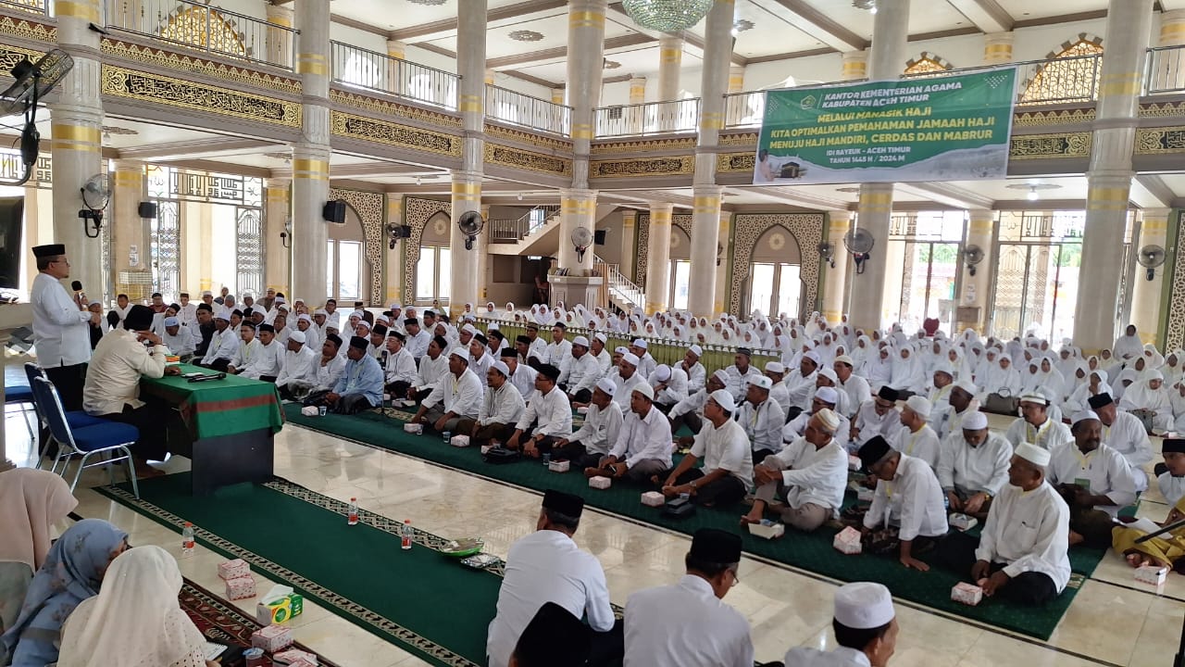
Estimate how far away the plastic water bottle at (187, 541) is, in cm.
408.8
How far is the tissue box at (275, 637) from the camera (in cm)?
309.4
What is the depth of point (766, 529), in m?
4.676
